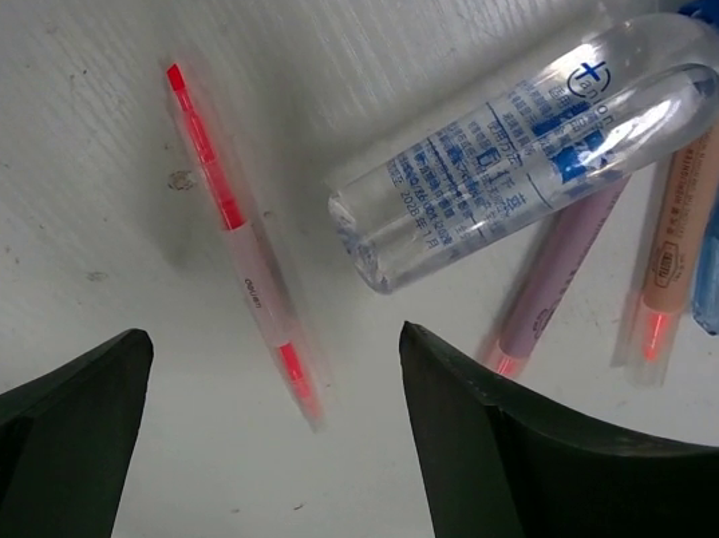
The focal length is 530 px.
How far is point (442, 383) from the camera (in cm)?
10.7
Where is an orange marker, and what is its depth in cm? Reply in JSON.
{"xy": [694, 175], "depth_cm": 14.4}
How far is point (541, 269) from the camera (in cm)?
16.6
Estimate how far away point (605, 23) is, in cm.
12.6
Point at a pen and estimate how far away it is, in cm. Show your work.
Pixel: (577, 226)
Endpoints: (536, 260), (572, 281)
Apparent size = sqrt((572 - 536)^2 + (281 - 260)^2) = 42 px
Actual size ≈ 1.2 cm
Distance = focal length * actual size / apparent size = 530 * 1.2 / 42 = 15.1 cm
